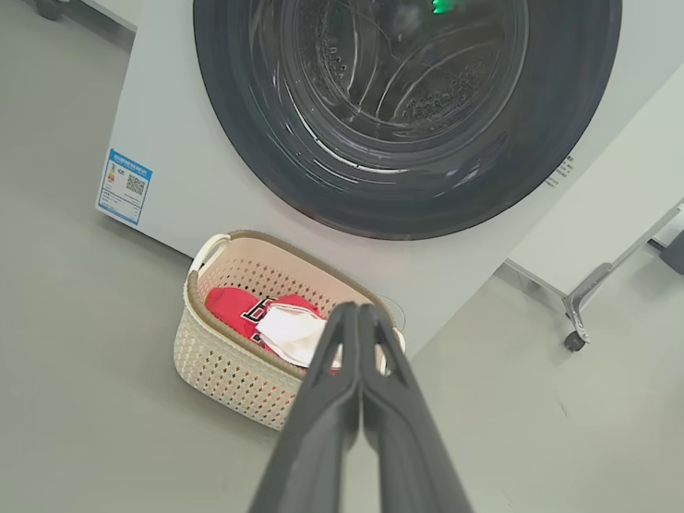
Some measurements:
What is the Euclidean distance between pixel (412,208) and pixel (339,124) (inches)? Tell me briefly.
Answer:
The distance of pixel (412,208) from pixel (339,124) is about 5.8 in.
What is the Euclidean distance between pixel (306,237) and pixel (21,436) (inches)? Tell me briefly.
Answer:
The distance of pixel (306,237) from pixel (21,436) is about 15.8 in.
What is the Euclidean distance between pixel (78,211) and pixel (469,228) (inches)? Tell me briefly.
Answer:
The distance of pixel (78,211) from pixel (469,228) is about 23.0 in.
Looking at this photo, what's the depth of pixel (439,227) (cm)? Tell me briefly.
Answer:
Pixel (439,227) sits 57.4 cm from the camera.
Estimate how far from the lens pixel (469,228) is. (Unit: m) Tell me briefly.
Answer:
In this image, the depth of pixel (469,228) is roughly 0.621 m.
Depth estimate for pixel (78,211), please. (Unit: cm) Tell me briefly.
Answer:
From the viewpoint of this photo, pixel (78,211) is 69.5 cm away.
